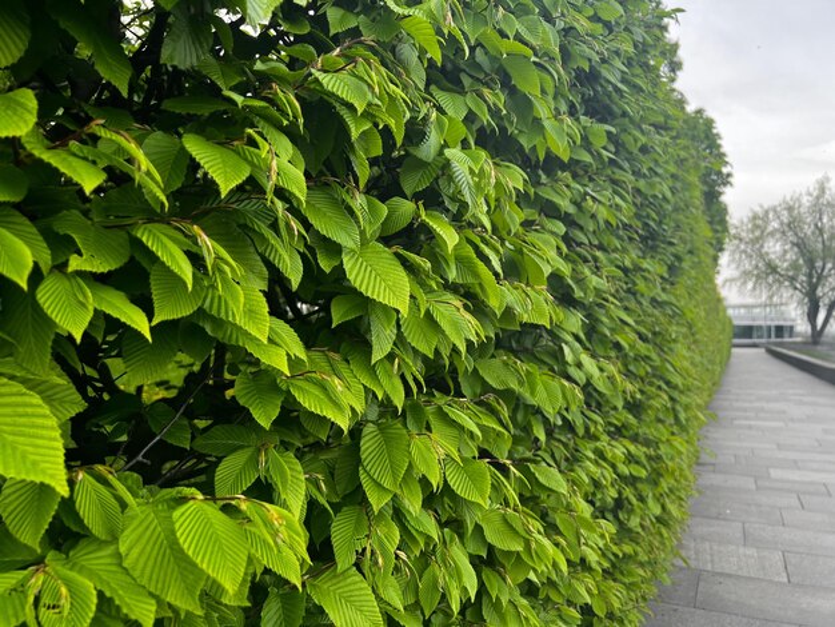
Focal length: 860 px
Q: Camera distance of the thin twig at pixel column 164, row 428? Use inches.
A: 25.1
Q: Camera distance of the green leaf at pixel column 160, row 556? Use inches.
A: 22.0
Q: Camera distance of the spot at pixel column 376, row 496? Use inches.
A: 26.3
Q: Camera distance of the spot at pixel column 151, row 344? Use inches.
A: 23.7
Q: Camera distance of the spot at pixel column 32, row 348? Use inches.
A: 21.8
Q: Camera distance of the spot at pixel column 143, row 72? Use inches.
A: 26.5
